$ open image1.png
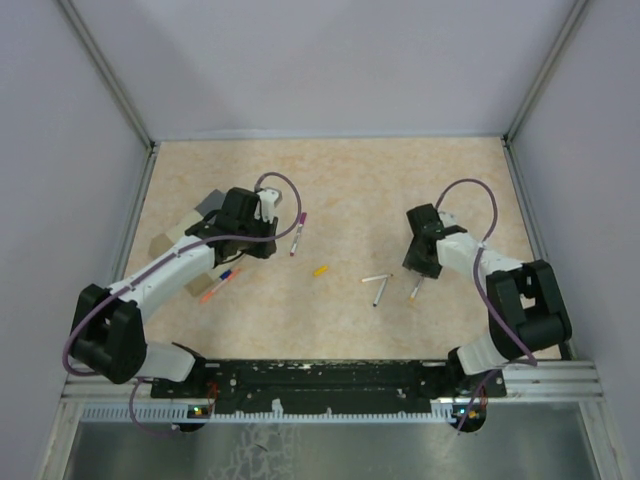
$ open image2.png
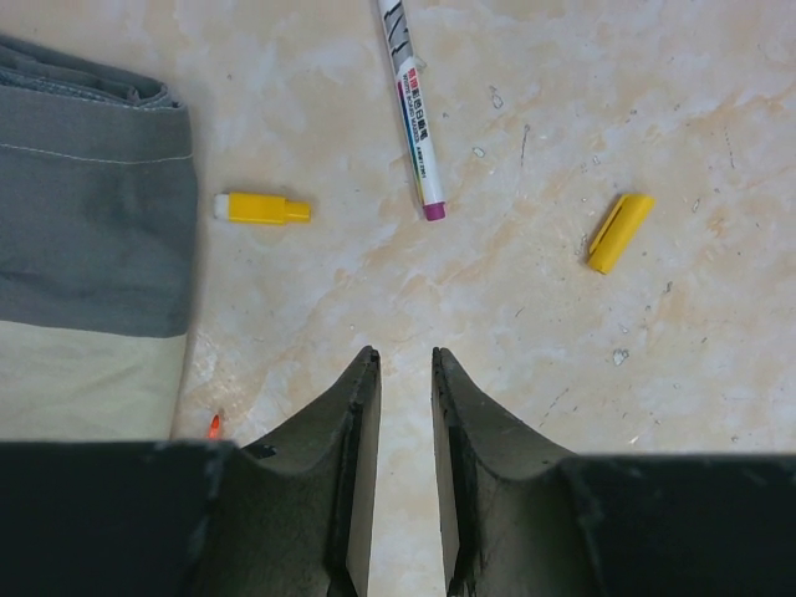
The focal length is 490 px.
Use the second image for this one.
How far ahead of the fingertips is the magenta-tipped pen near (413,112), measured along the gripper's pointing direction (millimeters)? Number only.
117
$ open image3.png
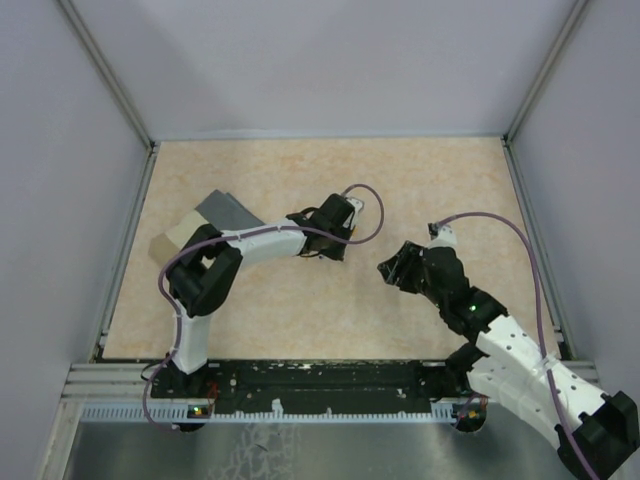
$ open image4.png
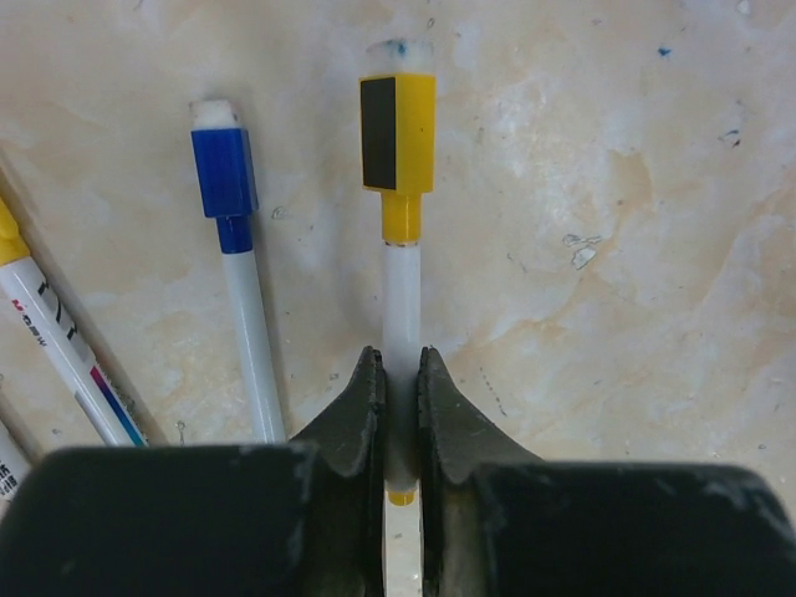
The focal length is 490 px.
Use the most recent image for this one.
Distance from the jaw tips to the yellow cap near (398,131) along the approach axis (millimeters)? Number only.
7
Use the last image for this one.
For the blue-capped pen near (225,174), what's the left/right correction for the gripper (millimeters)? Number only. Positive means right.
-48
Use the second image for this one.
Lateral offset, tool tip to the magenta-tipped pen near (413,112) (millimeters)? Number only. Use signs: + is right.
2
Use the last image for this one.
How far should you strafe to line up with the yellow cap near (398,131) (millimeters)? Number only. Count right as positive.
-2
